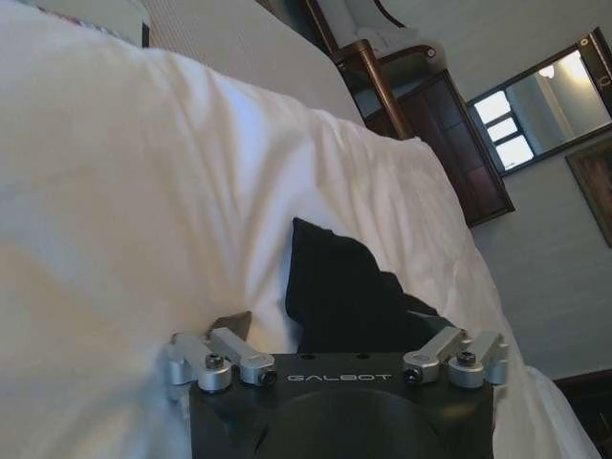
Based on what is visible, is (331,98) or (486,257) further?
(486,257)

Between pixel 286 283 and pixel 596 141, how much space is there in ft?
11.51

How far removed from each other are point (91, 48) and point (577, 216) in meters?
3.61

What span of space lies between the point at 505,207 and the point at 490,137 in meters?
0.70

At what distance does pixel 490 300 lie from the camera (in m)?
0.99

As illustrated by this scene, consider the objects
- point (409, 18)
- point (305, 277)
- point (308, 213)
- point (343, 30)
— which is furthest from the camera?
point (409, 18)

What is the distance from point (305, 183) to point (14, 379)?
0.20 metres

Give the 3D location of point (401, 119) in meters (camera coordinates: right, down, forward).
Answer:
(0.380, -0.473, 1.535)

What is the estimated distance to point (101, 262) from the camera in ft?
0.46

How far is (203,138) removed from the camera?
0.697 ft

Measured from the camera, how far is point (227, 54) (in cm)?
68.6

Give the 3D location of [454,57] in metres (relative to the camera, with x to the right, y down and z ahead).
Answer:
(1.224, -1.480, 3.128)

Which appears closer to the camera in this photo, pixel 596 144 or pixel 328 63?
pixel 328 63

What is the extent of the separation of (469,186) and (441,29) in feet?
4.58

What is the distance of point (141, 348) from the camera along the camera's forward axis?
142 mm

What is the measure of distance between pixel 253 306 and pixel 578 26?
11.987 ft

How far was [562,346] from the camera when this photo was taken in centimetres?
318.2

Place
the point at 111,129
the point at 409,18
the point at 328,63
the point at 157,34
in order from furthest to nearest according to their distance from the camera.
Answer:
the point at 409,18, the point at 328,63, the point at 157,34, the point at 111,129

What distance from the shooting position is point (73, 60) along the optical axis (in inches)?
6.38

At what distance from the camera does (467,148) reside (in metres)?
2.79

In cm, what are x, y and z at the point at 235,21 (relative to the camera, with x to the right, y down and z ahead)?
(-15.2, -44.8, 78.6)

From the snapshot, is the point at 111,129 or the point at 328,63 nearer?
the point at 111,129

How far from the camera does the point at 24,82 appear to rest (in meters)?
0.14
